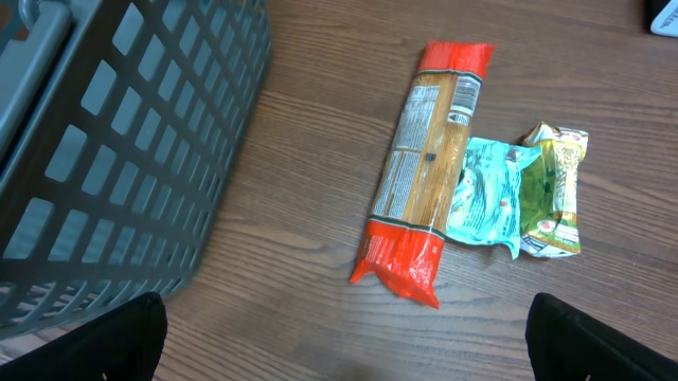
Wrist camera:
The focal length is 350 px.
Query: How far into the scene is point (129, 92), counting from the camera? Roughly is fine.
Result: 0.19 meters.
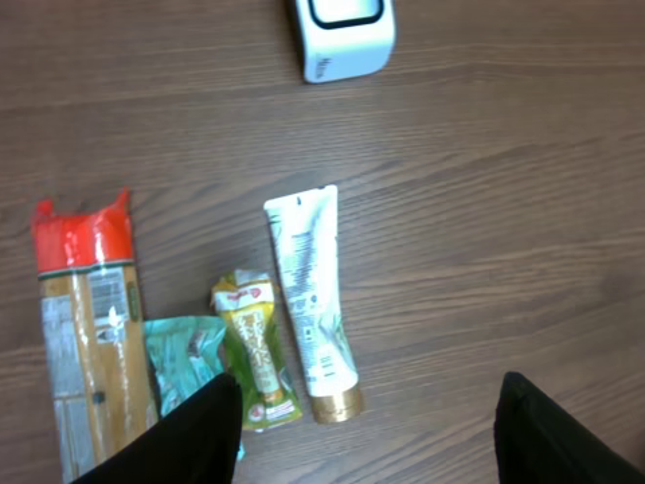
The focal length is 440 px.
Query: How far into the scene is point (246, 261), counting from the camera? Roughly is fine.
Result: 0.43 meters.
